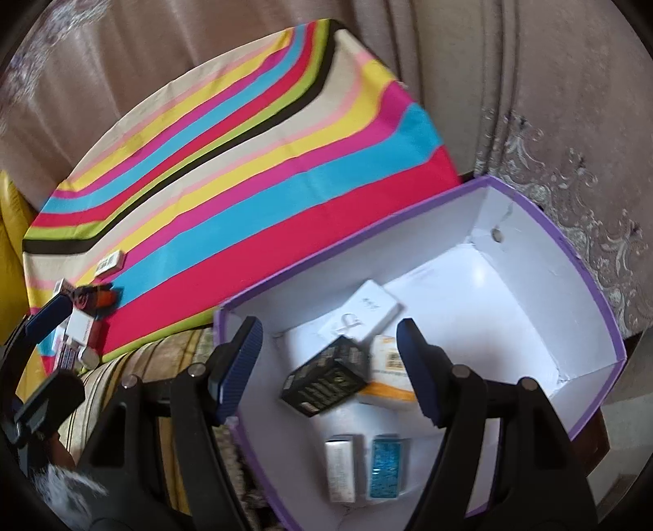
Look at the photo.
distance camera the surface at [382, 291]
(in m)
I'd say 0.262 m.
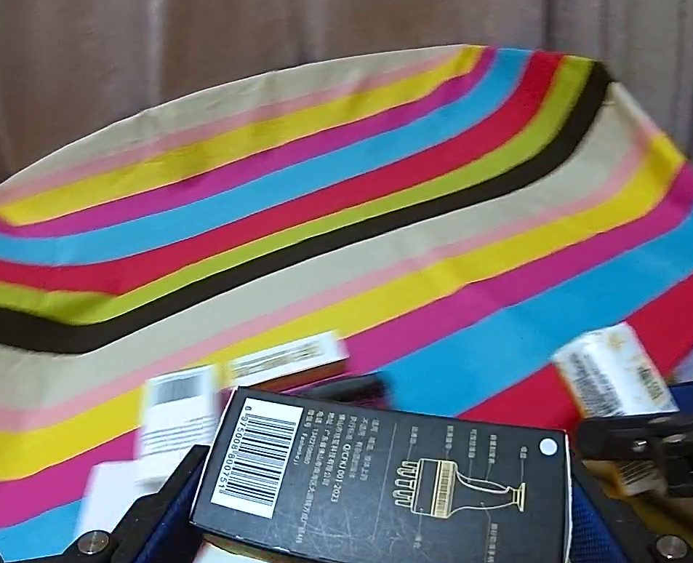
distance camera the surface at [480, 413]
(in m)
I'd say 0.266 m.
